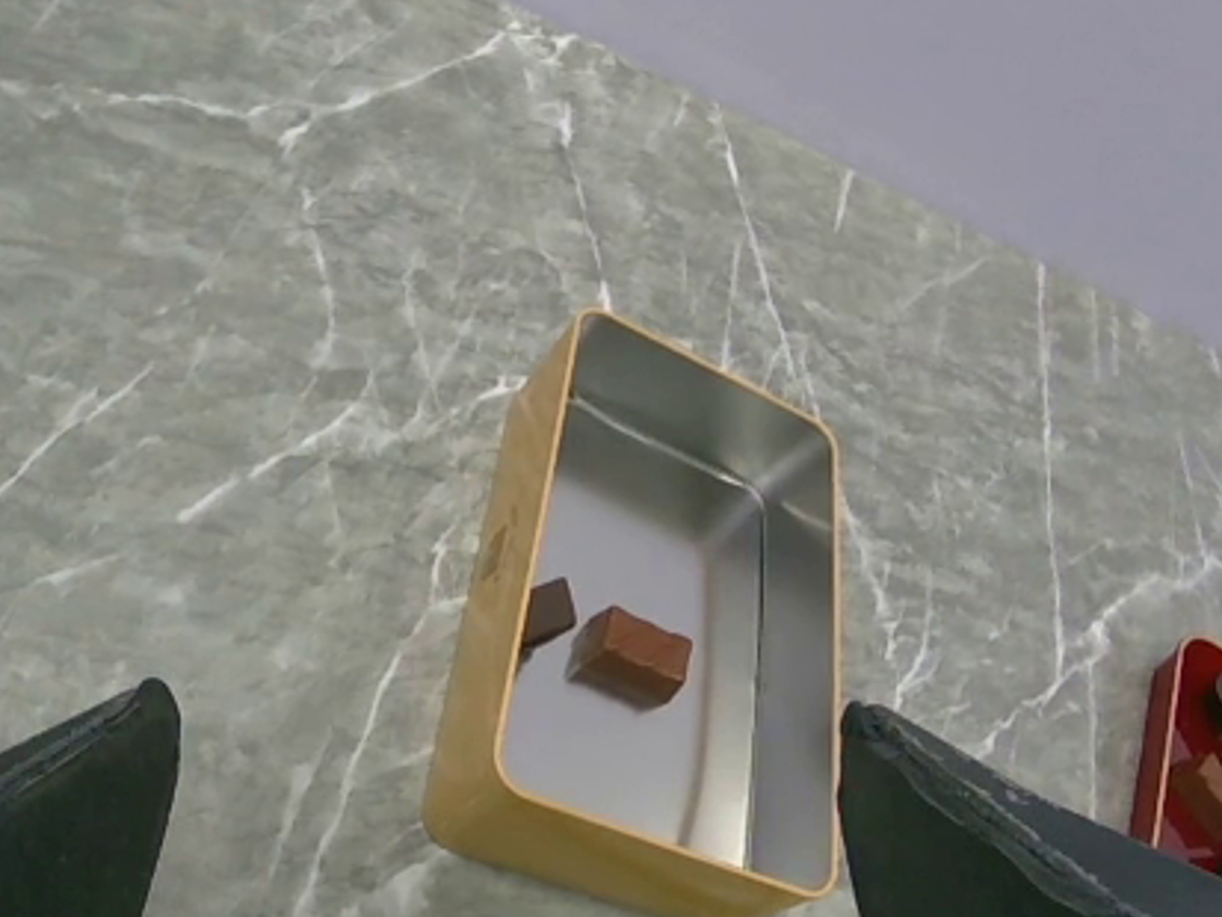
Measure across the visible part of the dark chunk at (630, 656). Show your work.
Physical size ~ 2.7 cm
Edge pixels: (616, 693), (645, 621)
Apparent size = sqrt((645 - 616)**2 + (693 - 621)**2) = 78 px
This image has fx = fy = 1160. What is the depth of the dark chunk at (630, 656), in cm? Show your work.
Distance from the camera = focal length * physical size / apparent size = 1160 * 2.7 / 78 = 40.2 cm
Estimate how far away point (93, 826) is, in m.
0.123
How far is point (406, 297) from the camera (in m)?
0.440
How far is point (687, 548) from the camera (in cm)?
44.8
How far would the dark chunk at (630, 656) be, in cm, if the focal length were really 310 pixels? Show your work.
Distance from the camera = focal length * physical size / apparent size = 310 * 2.7 / 78 = 10.7 cm
